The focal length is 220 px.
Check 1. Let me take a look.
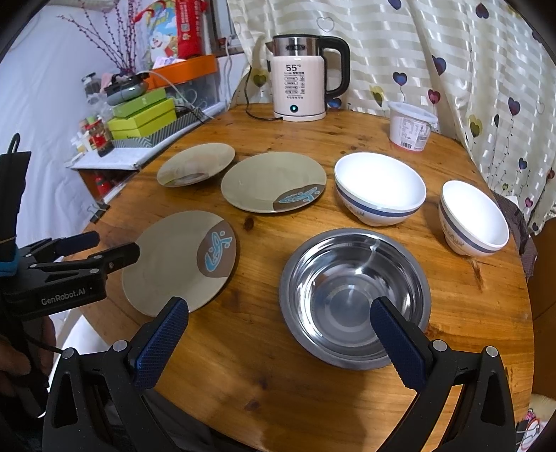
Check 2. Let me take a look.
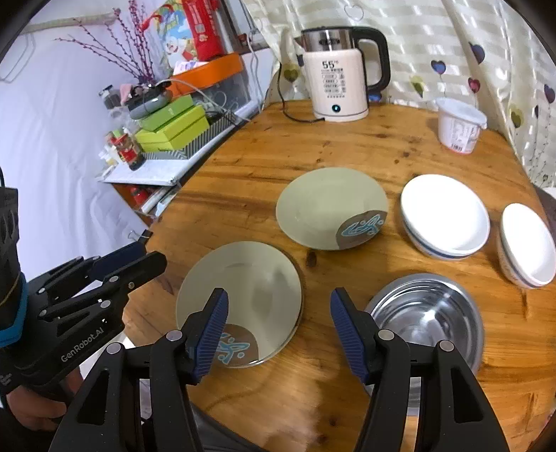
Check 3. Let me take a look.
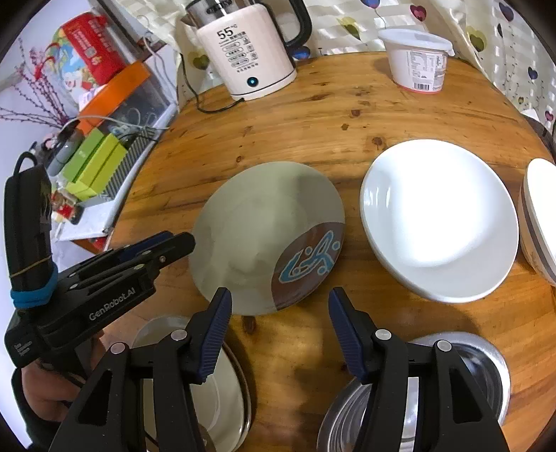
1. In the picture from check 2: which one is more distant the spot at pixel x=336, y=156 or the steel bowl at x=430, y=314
It's the spot at pixel x=336, y=156.
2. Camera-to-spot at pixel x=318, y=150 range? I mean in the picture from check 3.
Around 23.4 cm.
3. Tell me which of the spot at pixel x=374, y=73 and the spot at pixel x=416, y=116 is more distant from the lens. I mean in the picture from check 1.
The spot at pixel x=374, y=73, I'd say.
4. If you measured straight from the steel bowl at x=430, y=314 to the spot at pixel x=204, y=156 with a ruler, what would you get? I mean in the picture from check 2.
Just about 61.7 cm.
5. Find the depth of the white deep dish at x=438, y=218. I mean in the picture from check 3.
It's roughly 12.7 cm from the lens.
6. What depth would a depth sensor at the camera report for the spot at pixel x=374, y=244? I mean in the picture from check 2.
Roughly 24.6 cm.
